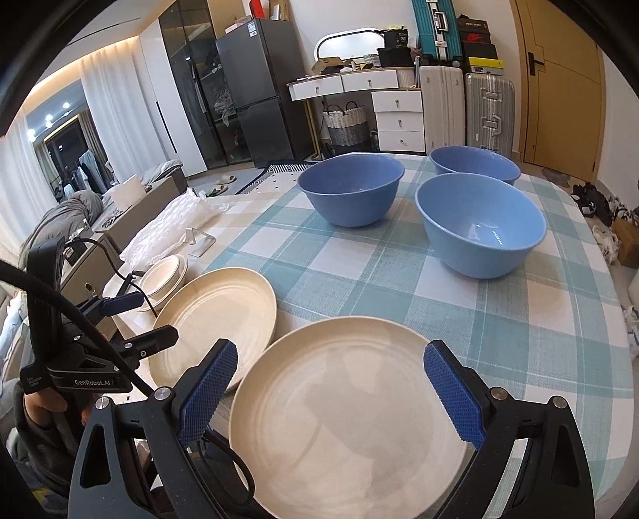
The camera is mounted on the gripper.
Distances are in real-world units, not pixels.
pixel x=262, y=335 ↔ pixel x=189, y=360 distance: 11.5 centimetres
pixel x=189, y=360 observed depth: 27.1 centimetres
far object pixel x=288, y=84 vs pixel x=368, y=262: Pixel x=288, y=84
